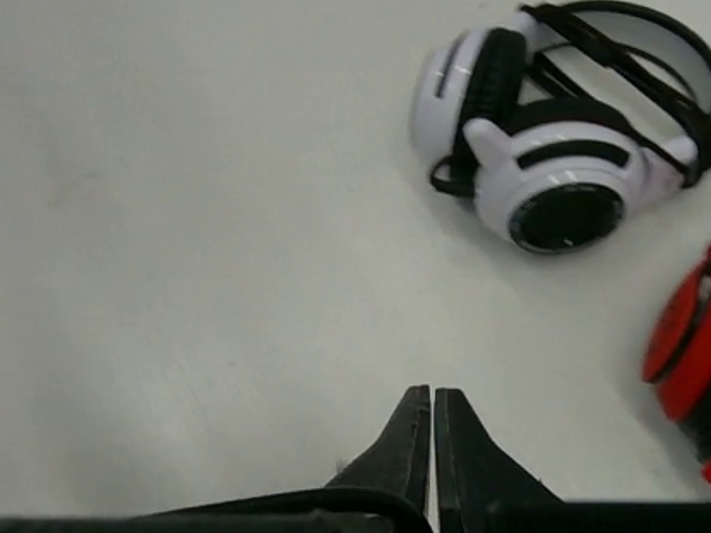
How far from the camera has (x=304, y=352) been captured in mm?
418

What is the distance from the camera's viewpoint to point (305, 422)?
0.40 metres

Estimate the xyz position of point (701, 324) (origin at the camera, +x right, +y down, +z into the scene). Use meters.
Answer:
(0.168, 0.028, 0.309)

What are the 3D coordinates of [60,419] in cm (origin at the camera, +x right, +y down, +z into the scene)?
(-17.8, 9.3, 42.9)

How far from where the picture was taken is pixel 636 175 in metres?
0.35

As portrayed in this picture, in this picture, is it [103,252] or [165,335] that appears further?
[103,252]

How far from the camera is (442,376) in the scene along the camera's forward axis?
39.7 cm

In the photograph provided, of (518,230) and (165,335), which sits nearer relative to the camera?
(518,230)

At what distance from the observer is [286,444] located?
0.40 metres

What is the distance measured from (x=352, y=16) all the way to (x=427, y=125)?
181 mm

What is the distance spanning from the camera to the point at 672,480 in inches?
13.77

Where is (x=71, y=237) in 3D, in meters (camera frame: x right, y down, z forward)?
(-0.190, -0.019, 0.481)

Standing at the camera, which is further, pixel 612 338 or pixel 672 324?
pixel 612 338

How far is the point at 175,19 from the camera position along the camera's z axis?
1.792 ft

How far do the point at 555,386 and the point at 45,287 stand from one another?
0.34 metres

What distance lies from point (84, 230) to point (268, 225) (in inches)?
5.01

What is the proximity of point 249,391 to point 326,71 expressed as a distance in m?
0.24

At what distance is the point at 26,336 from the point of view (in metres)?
0.46

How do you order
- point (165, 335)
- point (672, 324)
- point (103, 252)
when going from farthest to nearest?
1. point (103, 252)
2. point (165, 335)
3. point (672, 324)

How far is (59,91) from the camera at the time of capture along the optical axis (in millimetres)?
536

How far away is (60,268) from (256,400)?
0.17 metres

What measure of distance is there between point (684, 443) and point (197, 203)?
13.56 inches

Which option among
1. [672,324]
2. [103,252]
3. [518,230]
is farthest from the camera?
[103,252]
